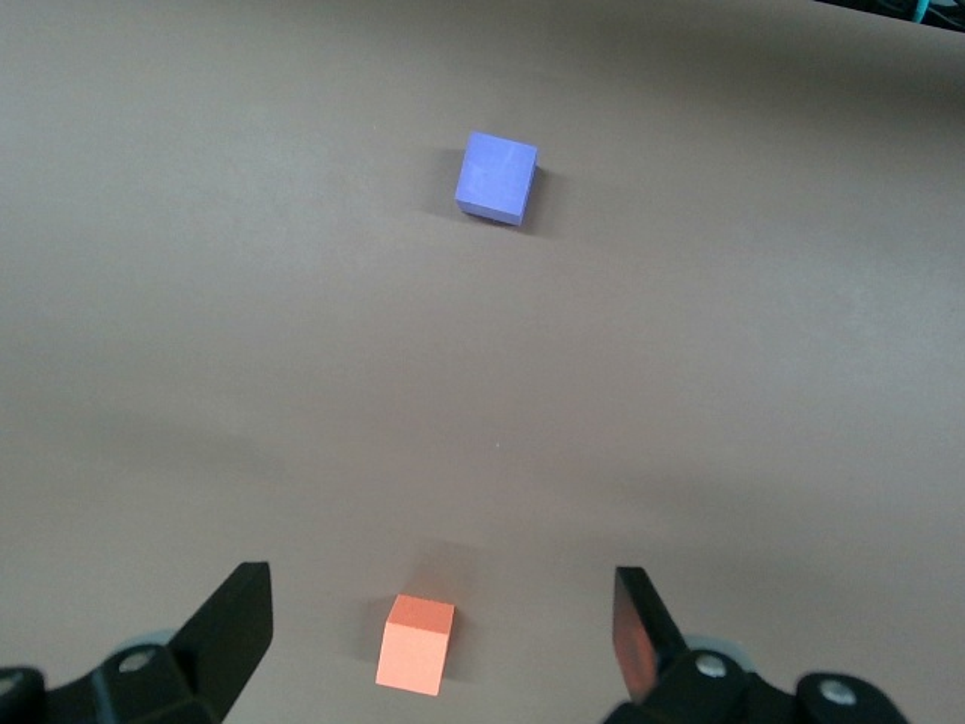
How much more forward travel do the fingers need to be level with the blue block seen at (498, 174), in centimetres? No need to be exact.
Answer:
~36 cm
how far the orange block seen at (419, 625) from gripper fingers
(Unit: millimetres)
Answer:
~439 mm
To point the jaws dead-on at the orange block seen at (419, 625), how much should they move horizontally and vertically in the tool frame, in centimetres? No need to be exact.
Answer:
Left: 5 cm and down: 23 cm
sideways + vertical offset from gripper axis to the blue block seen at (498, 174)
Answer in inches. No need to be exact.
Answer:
Right: 1 in and up: 7 in
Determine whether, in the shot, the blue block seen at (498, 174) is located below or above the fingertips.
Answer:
Above
